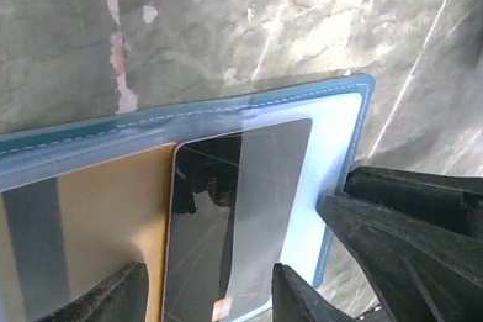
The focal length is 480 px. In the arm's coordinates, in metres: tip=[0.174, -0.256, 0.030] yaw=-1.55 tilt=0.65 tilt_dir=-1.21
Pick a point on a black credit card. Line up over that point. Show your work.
Black credit card: pixel (228, 225)
Spot straight below the gripper: (196, 241)
Gap right in the picture ≈ 0.013 m
Gap up in the picture ≈ 0.001 m
Picture right, in the arm's axes = (cos(yaw), sin(yaw)) = (cos(-1.55), sin(-1.55)) = (0.021, -1.000)
Picture up, in the arm's axes = (-sin(yaw), cos(yaw)) = (1.000, 0.021)
Move = gap right × picture right + gap up × picture up = 0.013 × (0.021, -1.000) + 0.001 × (1.000, 0.021) = (0.001, -0.013) m
Target = tip + move = (0.174, -0.256) + (0.001, -0.013) = (0.175, -0.269) m
Length of the move = √(0.001² + (-0.013)²) = 0.013 m
Lined up before the move (within 0.02 m)? 0.013 < 0.02, so yes
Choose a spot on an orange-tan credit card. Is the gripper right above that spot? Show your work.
Orange-tan credit card: pixel (80, 243)
Spot straight below the gripper: (196, 241)
Gap right in the picture ≈ -0.037 m
Gap up in the picture ≈ 0.019 m
Picture right, in the arm's axes = (cos(yaw), sin(yaw)) = (cos(-1.55), sin(-1.55)) = (0.021, -1.000)
Picture up, in the arm's axes = (-sin(yaw), cos(yaw)) = (1.000, 0.021)
Move = gap right × picture right + gap up × picture up = -0.037 × (0.021, -1.000) + 0.019 × (1.000, 0.021) = (0.018, 0.037) m
Target = tip + move = (0.174, -0.256) + (0.018, 0.037) = (0.192, -0.219) m
Length of the move = √(0.018² + 0.037²) = 0.041 m
Lined up (within 0.02 m)? 0.041 ≥ 0.02, so no
